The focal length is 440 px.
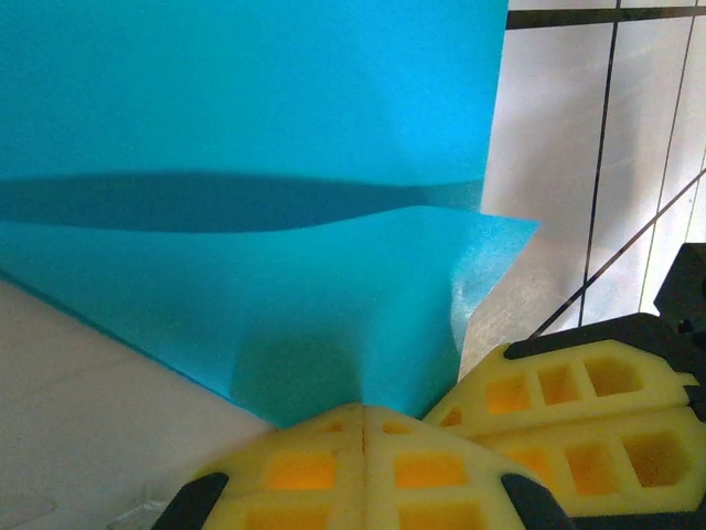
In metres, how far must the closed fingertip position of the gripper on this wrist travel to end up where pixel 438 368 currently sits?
0.029

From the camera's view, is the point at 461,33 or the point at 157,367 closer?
the point at 157,367

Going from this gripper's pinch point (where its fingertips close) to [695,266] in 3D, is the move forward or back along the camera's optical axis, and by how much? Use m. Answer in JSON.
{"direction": "forward", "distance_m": 0.022}

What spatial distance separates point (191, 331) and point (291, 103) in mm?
37

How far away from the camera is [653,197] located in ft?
0.751

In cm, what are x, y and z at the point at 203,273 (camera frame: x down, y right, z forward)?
(0.1, -2.1, 6.2)

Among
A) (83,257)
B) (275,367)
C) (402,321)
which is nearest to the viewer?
(83,257)

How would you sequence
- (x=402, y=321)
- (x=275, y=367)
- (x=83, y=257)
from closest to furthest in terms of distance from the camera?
(x=83, y=257) → (x=275, y=367) → (x=402, y=321)

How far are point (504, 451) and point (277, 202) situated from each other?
0.239 feet

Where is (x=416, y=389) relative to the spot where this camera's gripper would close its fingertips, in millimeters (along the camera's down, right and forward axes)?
(-4, 15, 14)

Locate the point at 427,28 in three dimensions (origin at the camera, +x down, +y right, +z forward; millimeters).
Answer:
(-45, 14, 81)

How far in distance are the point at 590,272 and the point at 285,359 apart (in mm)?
158

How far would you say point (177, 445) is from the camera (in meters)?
0.066

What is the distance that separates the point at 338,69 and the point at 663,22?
0.179 m

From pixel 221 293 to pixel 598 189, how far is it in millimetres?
158

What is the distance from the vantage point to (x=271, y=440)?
0.243 ft

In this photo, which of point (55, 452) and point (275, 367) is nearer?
point (55, 452)

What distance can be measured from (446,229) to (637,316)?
0.175 ft

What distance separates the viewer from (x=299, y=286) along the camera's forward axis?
0.075 meters

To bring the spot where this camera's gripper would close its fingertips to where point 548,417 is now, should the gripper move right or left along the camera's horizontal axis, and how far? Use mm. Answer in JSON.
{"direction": "right", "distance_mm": 42}

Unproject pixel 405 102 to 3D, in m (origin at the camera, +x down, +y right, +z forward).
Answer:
(-0.031, 0.010, 0.082)

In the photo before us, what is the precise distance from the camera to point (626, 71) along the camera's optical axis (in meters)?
0.159

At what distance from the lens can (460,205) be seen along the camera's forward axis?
10.3cm

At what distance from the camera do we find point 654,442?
85mm

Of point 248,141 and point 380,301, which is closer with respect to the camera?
point 248,141

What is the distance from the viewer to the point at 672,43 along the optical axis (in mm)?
189

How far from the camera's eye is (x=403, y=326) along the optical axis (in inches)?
3.83
